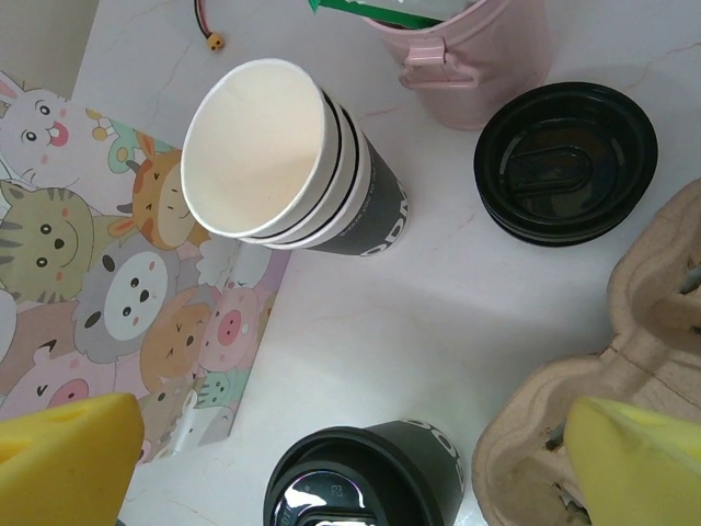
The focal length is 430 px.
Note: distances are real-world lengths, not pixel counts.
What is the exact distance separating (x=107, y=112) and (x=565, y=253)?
524 millimetres

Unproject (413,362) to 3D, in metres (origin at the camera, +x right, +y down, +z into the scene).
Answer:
(0.045, 0.069, 0.298)

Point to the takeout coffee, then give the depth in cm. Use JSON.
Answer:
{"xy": [366, 487], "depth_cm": 17.4}

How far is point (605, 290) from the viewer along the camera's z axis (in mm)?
250

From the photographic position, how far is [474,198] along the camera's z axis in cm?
29.4

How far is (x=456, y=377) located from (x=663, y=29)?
247 millimetres

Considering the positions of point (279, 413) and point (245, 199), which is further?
point (279, 413)

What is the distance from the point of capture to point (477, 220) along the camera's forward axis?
29.1 cm

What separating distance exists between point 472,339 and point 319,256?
0.134 metres

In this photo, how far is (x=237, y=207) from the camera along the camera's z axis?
9.28 inches

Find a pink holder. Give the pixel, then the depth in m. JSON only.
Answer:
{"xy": [460, 55], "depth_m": 0.217}

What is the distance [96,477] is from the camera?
0.262 feet

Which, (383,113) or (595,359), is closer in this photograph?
(595,359)

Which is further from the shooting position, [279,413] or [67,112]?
[279,413]

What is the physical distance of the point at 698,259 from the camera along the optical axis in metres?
0.208

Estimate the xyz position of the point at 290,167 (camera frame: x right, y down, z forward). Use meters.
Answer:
(-0.035, -0.058, 0.259)

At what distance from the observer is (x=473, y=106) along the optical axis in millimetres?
264

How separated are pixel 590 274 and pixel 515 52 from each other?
135mm

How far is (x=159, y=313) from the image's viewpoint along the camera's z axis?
0.255 metres
